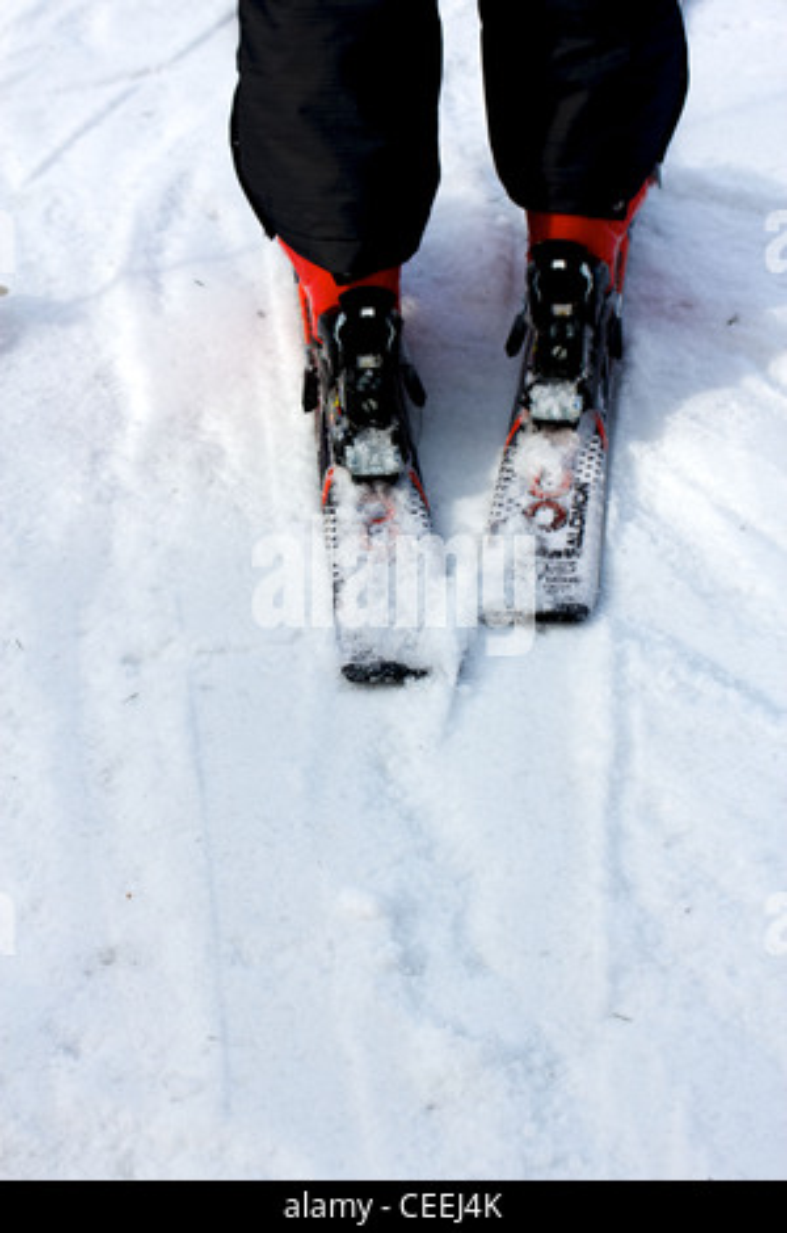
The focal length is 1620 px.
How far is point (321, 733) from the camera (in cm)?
186.5
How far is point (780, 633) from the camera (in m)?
1.917
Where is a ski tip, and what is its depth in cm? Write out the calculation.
Pixel: (381, 672)
Edges: (342, 672), (426, 672)
Size in pixels = 426 - 342 = 84 px
Real size ≈ 9.8 cm
Distance = focal length * real size / size in pixels = 1620 * 9.8 / 84 = 189.0 cm
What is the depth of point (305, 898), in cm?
174.7
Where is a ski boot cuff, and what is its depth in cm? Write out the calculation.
Pixel: (331, 289)
Edges: (300, 289), (400, 284)
Size in pixels = sqrt((400 - 300)^2 + (289 - 284)^2) = 100 px
Real size ≈ 12.7 cm
Distance = focal length * real size / size in pixels = 1620 * 12.7 / 100 = 205.7 cm
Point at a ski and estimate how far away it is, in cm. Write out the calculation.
Pixel: (373, 489)
Edges: (352, 289), (389, 683)
Size in pixels = sqrt((389 - 352)^2 + (683 - 289)^2) = 396 px
Real size ≈ 48.9 cm
Distance = focal length * real size / size in pixels = 1620 * 48.9 / 396 = 200.0 cm
